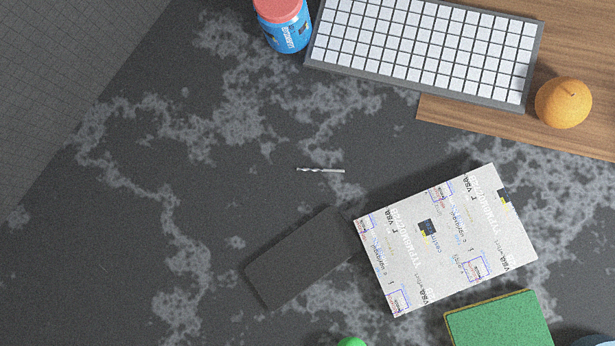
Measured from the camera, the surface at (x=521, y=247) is 66.6 cm away.
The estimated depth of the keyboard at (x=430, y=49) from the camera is 72.2 cm.
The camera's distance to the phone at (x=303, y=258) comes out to 71.0 cm.
